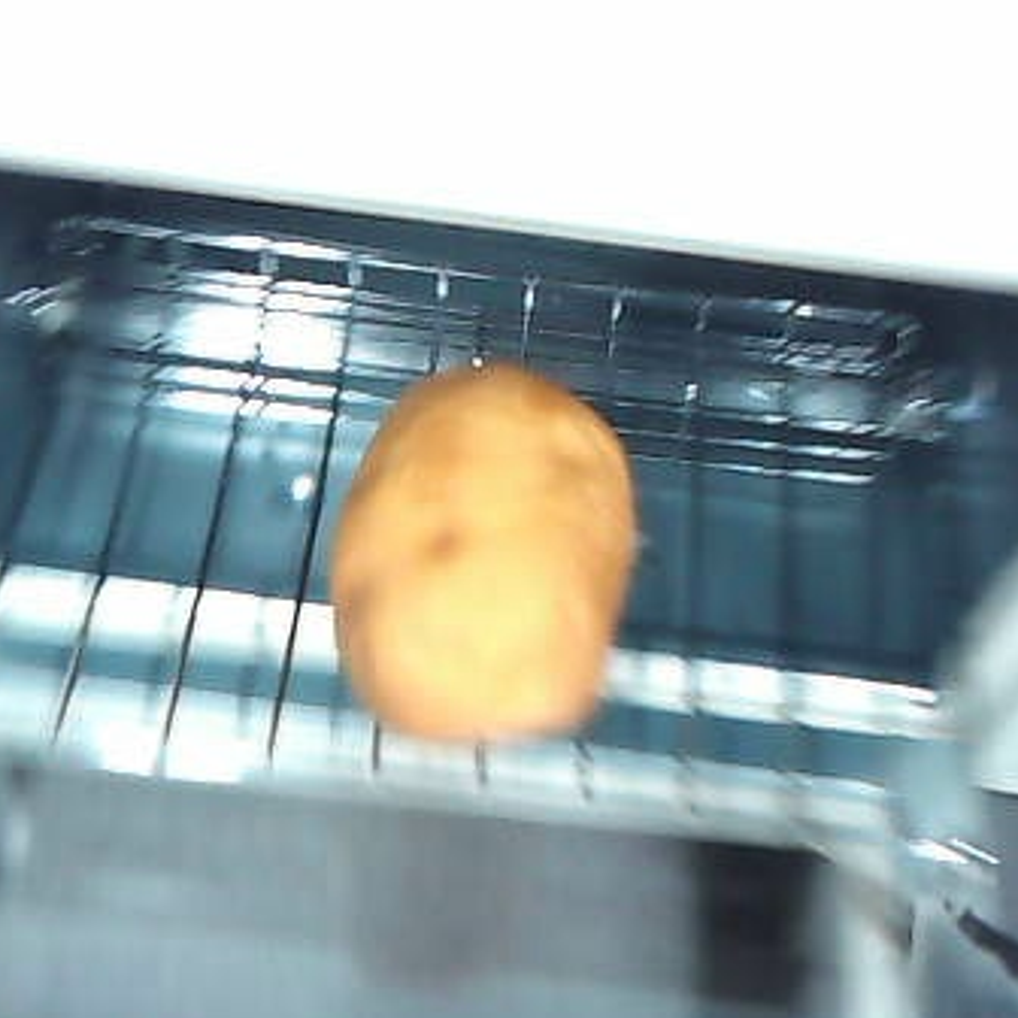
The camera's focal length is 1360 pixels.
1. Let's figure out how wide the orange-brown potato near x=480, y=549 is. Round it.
6 centimeters
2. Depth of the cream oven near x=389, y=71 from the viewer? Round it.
22 centimeters
